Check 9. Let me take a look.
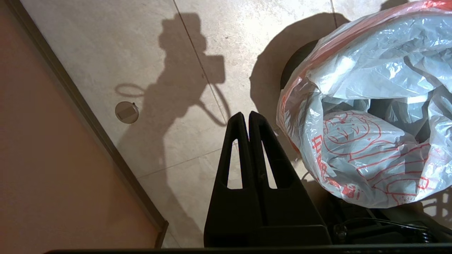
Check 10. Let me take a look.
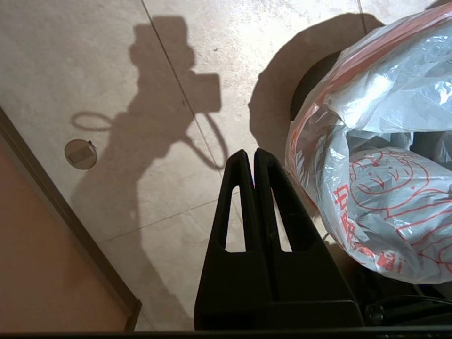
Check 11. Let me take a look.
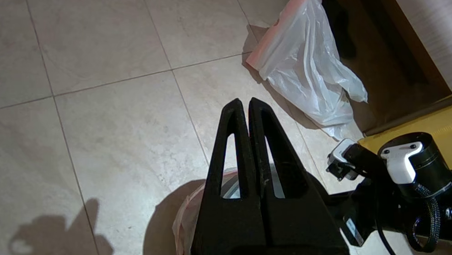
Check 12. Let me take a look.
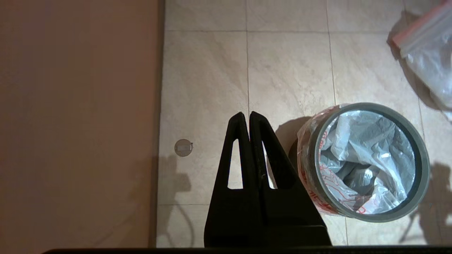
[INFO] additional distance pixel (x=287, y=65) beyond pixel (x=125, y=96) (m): 0.302
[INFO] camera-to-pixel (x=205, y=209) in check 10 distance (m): 0.612
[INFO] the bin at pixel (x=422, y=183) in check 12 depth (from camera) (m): 0.485
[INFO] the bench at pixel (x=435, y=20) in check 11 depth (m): 0.610
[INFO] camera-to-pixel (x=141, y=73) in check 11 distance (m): 0.807
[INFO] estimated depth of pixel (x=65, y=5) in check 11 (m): 0.803
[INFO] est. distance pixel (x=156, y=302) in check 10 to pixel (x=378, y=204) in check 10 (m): 0.557
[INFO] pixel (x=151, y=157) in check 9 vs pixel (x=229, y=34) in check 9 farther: pixel (x=151, y=157) in check 9
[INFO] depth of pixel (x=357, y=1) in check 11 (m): 1.109
